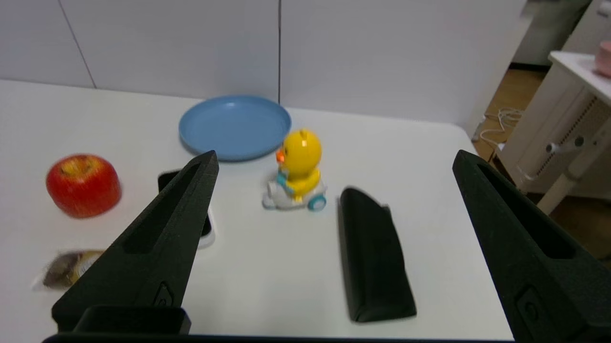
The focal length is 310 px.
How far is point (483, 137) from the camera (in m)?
1.96
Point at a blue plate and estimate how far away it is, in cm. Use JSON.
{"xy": [236, 125], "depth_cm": 59.2}
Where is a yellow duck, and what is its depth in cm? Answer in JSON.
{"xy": [300, 153], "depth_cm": 37.5}
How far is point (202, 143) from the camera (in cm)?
54.2
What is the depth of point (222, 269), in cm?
37.0
